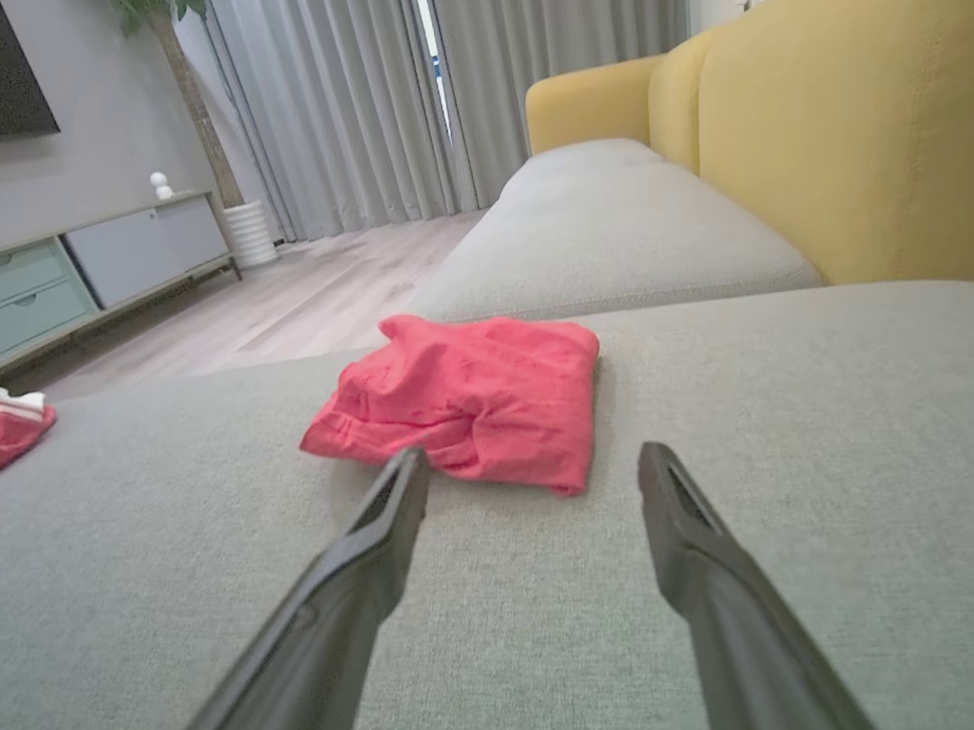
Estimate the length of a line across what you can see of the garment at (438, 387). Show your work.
True span ≈ 13.3 cm
Edge pixels: (343, 372), (592, 413)
Span in the image = √((592 − 343)² + (413 − 372)²) = 252 px
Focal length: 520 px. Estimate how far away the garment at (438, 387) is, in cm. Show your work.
Distance = focal length × true span / span in the image = 520 × 13.3 / 252 = 27.4 cm
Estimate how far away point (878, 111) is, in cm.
51.3
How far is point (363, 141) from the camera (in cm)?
348.1
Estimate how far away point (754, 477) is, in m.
0.241
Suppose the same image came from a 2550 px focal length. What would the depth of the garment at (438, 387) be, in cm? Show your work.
Distance = focal length × true span / span in the image = 2550 × 13.3 / 252 = 134.6 cm
